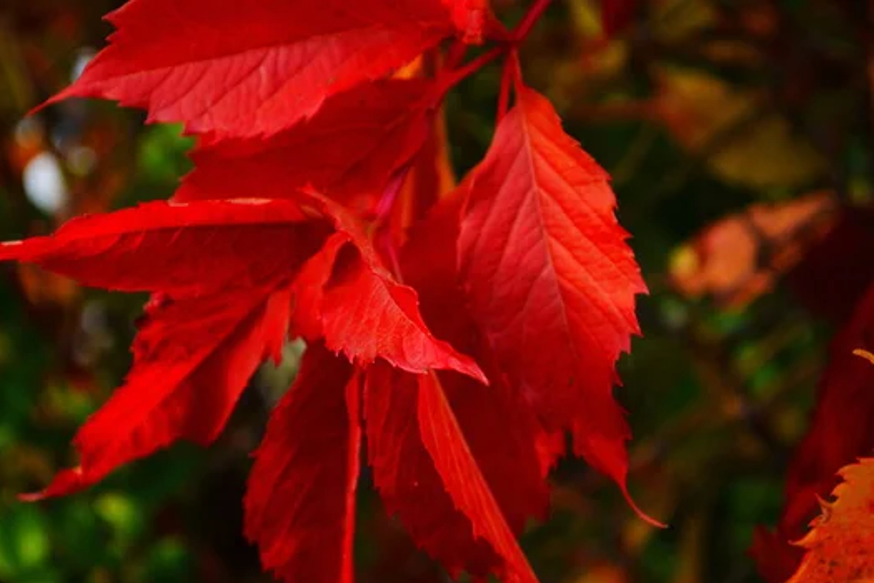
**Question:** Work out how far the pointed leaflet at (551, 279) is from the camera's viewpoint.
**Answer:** 36 centimetres

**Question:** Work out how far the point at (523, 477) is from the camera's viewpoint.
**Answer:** 37 centimetres

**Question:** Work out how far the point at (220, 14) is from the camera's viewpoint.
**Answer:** 36 centimetres

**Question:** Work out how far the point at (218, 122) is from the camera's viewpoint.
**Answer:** 36 centimetres

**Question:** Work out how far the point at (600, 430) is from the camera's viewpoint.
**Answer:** 36 centimetres

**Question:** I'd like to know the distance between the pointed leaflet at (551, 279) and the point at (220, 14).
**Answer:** 8 centimetres

